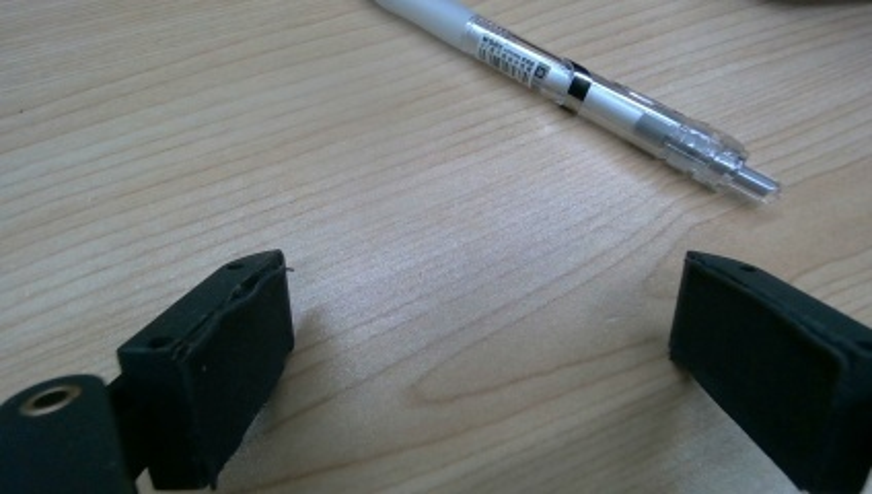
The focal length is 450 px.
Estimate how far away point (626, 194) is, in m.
0.12
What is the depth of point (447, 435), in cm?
9.1
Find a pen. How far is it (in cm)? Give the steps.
Location: (700, 151)
Edge pixels: (571, 110), (590, 72)
Size in pixels = √((590 - 571)² + (110 - 72)²) = 42 px
True size ≈ 1.1 cm
Depth = focal length · true size / size in pixels = 450 · 1.1 / 42 = 11.8 cm
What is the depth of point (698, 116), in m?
0.13
